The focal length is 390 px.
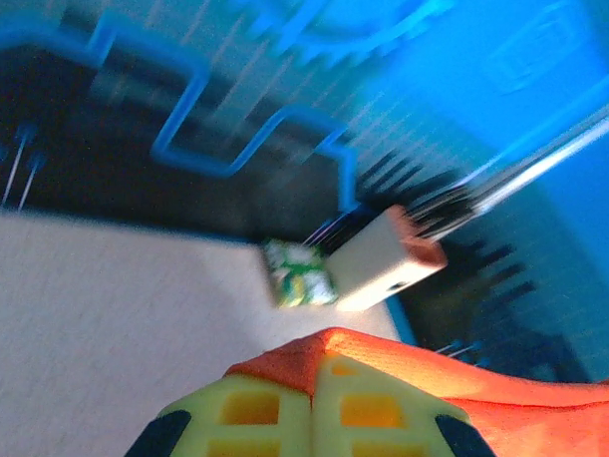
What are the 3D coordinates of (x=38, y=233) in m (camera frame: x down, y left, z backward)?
(0.007, 0.344, -0.498)

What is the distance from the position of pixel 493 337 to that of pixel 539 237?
0.739ft

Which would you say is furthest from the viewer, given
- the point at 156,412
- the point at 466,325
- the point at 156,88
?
the point at 466,325

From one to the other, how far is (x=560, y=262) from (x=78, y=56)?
2.725ft

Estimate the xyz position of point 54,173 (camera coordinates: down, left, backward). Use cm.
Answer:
(-6.9, 31.2, -48.1)

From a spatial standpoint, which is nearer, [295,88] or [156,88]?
[156,88]

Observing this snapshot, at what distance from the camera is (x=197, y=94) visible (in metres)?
0.449

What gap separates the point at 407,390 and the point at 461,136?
2.244ft

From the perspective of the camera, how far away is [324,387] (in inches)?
2.77

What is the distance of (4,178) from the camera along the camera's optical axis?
0.463 metres

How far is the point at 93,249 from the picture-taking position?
535 millimetres

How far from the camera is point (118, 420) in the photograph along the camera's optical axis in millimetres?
443

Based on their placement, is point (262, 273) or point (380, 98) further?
point (262, 273)

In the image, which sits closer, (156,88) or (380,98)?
(156,88)

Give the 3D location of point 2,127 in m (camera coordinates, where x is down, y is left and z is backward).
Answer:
(-0.108, 0.321, -0.409)

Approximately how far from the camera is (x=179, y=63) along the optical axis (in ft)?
1.349

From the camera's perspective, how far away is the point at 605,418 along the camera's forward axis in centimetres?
21.6

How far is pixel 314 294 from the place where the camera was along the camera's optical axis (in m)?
0.751

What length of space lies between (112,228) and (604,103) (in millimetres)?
880

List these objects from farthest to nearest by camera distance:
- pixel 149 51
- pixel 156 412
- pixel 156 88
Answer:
pixel 156 412 → pixel 156 88 → pixel 149 51

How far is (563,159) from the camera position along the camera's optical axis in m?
0.753

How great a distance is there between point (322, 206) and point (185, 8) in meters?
0.429

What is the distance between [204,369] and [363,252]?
37.4cm
